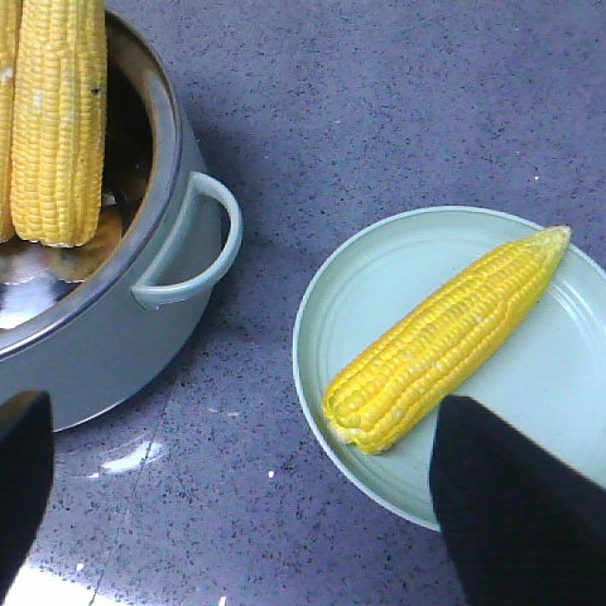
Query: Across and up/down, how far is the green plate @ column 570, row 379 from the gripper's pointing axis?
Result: 18.8 cm right and 11.3 cm down.
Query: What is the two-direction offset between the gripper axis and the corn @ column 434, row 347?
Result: 10.2 cm right and 8.4 cm down.
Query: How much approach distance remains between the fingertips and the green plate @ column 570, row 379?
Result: 21.9 cm.
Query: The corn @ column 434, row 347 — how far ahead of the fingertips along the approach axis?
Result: 20.2 cm.
